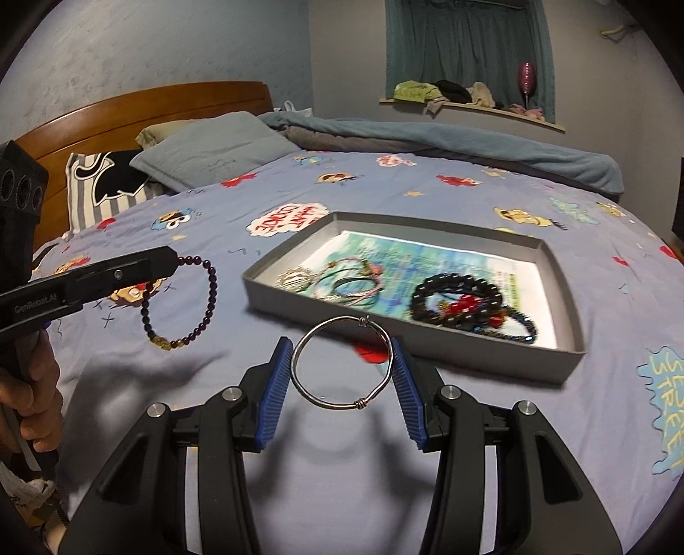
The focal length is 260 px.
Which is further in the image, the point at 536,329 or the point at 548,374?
the point at 536,329

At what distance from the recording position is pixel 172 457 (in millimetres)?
52

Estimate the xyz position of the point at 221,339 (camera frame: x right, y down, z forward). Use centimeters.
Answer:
(-10.5, 5.3, 21.6)

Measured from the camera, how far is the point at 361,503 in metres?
0.097

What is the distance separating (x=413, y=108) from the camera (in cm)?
181.6

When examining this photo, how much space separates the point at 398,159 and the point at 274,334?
2.873ft

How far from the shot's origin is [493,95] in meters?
1.790

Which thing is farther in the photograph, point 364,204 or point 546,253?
point 364,204

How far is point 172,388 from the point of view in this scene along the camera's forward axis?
0.165 metres

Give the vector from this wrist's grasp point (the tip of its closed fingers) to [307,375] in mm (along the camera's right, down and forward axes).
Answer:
(-23, 31, 48)

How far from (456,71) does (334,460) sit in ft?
9.905

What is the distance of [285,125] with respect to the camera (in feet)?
3.949

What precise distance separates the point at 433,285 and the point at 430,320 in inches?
1.89

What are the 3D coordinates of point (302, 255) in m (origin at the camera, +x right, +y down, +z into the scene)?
(-0.045, -0.031, 0.318)

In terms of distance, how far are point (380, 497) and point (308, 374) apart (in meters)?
0.100

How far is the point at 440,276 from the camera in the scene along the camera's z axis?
0.250m

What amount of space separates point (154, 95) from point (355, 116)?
1.738 m

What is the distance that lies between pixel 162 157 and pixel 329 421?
98.5 centimetres

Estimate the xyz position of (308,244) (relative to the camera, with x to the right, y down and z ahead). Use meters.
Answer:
(-0.038, -0.045, 0.330)

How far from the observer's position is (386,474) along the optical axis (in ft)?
0.361

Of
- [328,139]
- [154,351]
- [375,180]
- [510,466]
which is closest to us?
[510,466]

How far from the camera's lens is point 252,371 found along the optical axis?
9.2 cm

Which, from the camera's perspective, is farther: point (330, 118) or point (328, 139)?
point (330, 118)

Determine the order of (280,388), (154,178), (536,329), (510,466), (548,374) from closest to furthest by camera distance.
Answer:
(510,466)
(280,388)
(548,374)
(536,329)
(154,178)

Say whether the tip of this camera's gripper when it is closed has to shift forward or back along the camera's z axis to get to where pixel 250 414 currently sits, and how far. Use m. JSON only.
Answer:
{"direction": "back", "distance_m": 0.059}

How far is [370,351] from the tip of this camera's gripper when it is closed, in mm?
68

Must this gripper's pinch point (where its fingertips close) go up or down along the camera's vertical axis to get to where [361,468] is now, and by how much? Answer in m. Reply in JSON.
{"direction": "down", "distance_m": 0.065}
